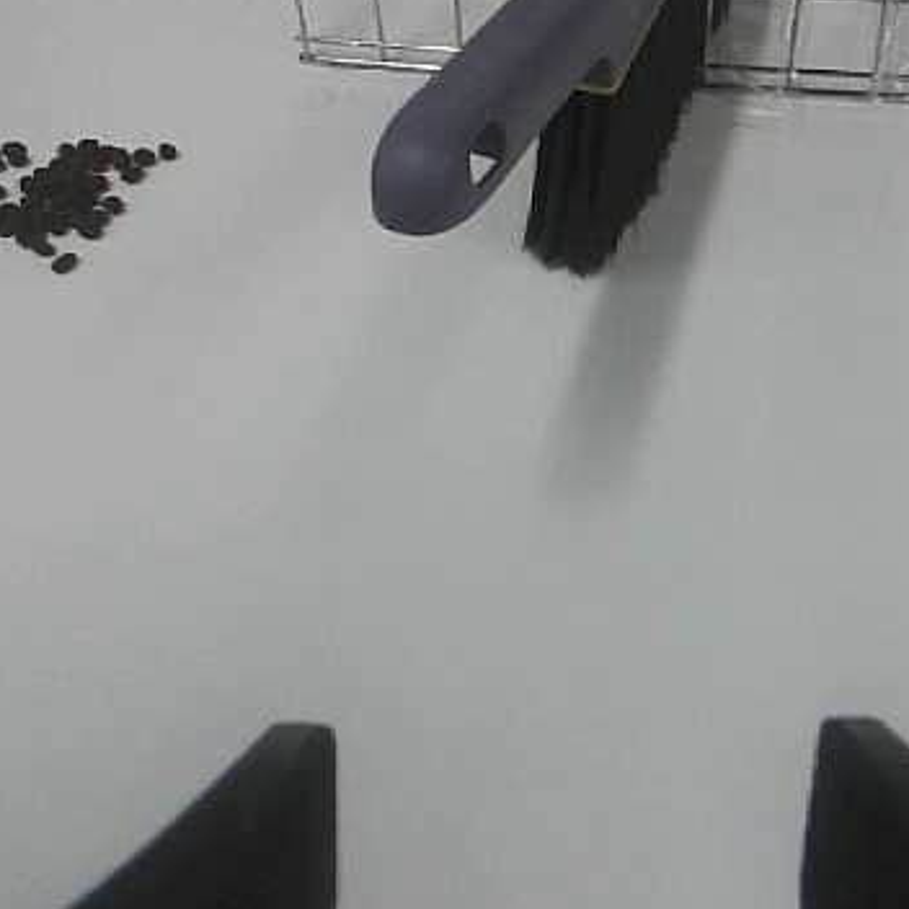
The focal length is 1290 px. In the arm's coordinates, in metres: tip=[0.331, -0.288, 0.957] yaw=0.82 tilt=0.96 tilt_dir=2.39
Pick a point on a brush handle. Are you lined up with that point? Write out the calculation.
Brush handle: pixel (571, 29)
Spot straight below the gripper: below the image
Error right in the image: about 0.006 m
Error up in the image: about 0.271 m
Image right, in the arm's axes = (cos(yaw), sin(yaw)) = (cos(0.82), sin(0.82)) = (0.682, 0.731)
Image up, in the arm's axes = (-sin(yaw), cos(yaw)) = (-0.731, 0.682)
Move = error right * image right + error up * image up = 0.006 * (0.682, 0.731) + 0.271 * (-0.731, 0.682) = (-0.194, 0.189) m
Target = tip + move = (0.331, -0.288) + (-0.194, 0.189) = (0.137, -0.099) m
Length of the move = sqrt((-0.194)^2 + 0.189^2) = 0.271 m
Lined up (within 0.02 m)? 0.271 >= 0.02, so no
